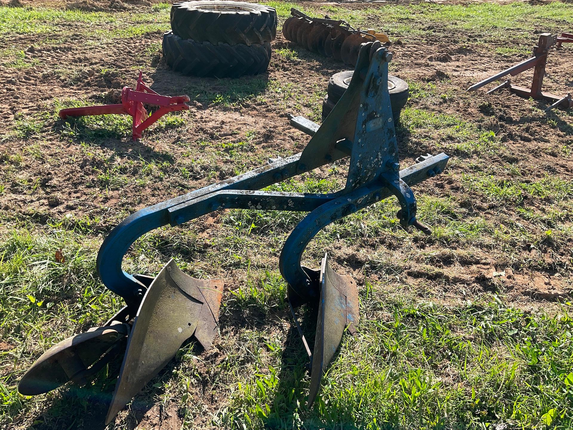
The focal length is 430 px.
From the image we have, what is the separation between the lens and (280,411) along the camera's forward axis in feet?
7.34

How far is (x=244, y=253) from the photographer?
3320 mm

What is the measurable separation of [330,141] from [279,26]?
838 cm

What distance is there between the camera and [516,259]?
11.0 ft

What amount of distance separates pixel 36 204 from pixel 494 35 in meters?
10.1

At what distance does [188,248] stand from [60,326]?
102 centimetres

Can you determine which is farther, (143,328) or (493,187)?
(493,187)

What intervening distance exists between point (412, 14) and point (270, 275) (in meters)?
11.7

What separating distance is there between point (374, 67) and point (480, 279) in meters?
1.83

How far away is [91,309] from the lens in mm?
2736

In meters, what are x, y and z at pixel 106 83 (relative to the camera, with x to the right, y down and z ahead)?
(-2.52, -1.85, 6.07)

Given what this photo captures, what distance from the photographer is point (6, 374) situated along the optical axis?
2.33 m

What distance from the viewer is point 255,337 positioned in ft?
8.75

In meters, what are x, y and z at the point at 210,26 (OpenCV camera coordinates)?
(-1.13, -2.80, 6.45)

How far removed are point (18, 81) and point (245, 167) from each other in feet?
12.5

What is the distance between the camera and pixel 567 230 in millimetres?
3676

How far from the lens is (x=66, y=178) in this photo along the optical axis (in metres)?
4.07

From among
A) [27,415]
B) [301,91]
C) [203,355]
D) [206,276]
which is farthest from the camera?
[301,91]

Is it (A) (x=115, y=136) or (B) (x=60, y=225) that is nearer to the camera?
(B) (x=60, y=225)

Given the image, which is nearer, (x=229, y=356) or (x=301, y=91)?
(x=229, y=356)

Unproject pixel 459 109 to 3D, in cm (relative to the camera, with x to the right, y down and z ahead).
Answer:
(240, -146, 600)

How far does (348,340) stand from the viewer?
8.63ft

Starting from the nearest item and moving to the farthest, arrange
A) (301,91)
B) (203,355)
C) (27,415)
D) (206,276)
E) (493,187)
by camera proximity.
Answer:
(27,415) < (203,355) < (206,276) < (493,187) < (301,91)
